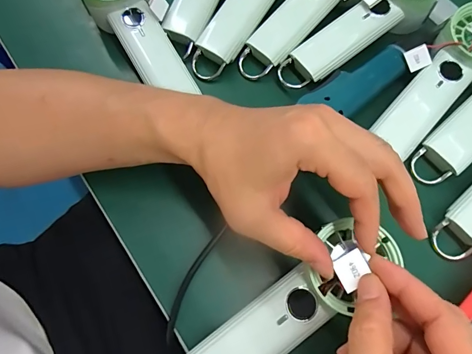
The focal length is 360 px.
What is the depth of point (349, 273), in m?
0.22
